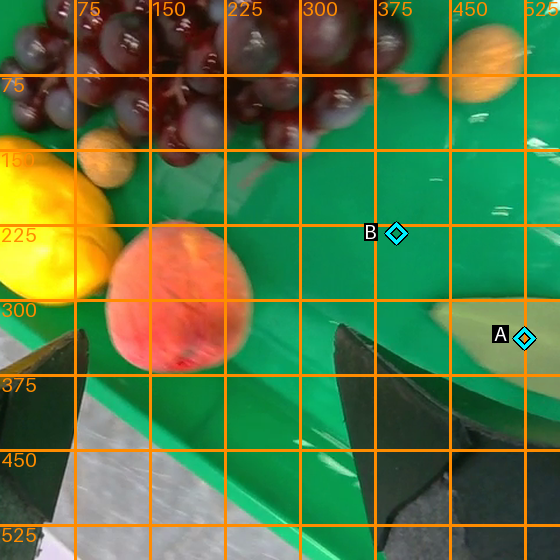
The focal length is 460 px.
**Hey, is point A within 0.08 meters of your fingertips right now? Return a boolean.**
false

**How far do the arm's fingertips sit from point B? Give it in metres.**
Distance from the fingertips to point B: 0.098 meters.

